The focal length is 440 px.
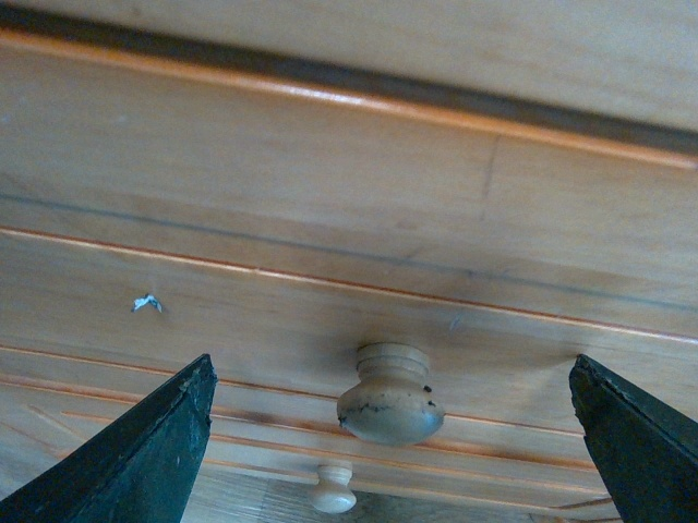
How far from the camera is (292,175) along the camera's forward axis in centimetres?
6.1

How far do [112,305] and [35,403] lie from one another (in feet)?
0.42

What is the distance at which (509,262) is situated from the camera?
0.07m

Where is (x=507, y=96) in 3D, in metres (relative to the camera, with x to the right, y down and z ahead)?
(0.018, -0.020, 0.050)

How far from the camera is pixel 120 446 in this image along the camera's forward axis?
6.8 cm

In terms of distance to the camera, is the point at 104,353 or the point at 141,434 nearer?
the point at 141,434

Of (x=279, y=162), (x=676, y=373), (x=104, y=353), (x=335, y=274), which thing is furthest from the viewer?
(x=104, y=353)

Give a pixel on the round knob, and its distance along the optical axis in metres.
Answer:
[392, 396], 0.092 metres

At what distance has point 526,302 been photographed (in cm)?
8.2

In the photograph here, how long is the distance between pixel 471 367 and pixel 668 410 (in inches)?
1.60

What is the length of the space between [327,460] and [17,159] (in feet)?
0.63

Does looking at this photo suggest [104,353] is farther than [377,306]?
Yes

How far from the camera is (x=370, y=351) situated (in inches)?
4.00

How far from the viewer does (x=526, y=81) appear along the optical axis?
0.05m

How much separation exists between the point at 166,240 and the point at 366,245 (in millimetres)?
36

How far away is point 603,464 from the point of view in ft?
0.29

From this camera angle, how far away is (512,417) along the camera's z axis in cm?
13.4

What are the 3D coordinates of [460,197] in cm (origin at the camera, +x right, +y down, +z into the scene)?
(1.6, -1.0, 6.1)
